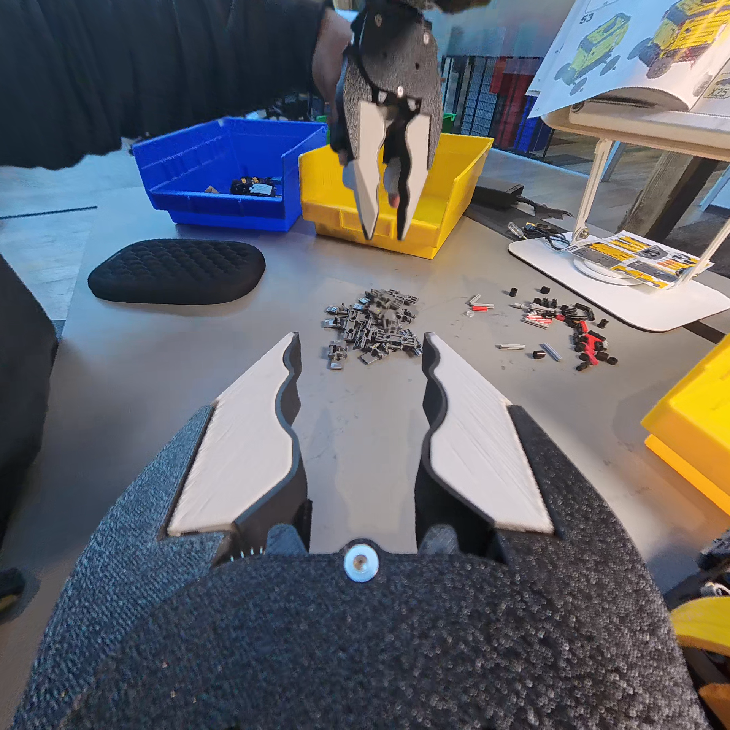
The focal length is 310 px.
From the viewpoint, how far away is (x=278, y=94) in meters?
0.302

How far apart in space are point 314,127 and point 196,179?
24.7cm

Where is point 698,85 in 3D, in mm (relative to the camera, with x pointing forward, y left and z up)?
(259, -282, 236)

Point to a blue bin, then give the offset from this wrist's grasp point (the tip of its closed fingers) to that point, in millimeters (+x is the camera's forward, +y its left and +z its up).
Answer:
[221, 158], offset (439, 278, 385)

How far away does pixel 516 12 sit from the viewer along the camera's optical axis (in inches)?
142.51

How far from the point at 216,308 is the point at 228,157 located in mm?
467

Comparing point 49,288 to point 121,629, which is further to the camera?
point 49,288

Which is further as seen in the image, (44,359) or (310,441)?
(44,359)

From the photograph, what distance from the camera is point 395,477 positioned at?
20.4 cm

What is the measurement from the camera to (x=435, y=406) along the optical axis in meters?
0.103

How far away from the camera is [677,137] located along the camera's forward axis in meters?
0.277

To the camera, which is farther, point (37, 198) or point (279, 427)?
point (37, 198)

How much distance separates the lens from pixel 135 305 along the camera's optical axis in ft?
1.087

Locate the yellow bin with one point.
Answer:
(454, 185)

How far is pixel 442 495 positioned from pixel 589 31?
50.8 centimetres

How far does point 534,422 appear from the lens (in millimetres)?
85

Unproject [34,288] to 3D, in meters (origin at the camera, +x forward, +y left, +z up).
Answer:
(1.552, 1.673, 0.386)

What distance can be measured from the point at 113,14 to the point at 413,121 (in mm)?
249

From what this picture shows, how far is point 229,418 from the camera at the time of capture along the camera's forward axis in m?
0.086
